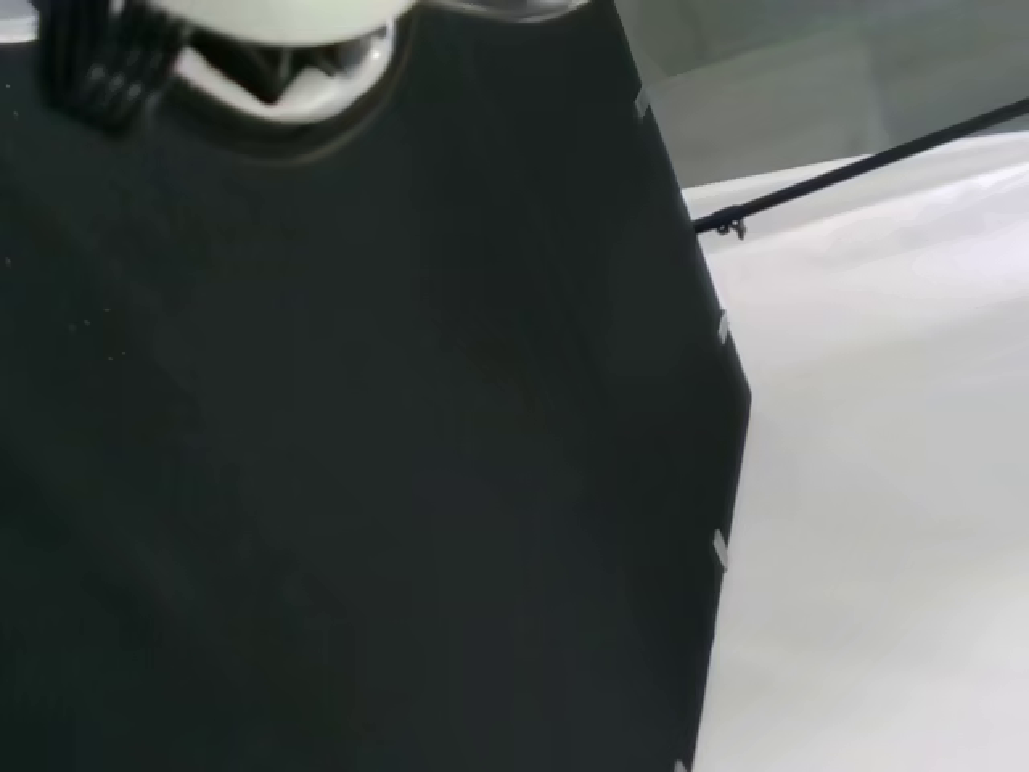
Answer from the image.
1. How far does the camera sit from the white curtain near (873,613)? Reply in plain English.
In this image, the depth of the white curtain near (873,613) is roughly 93.4 cm.
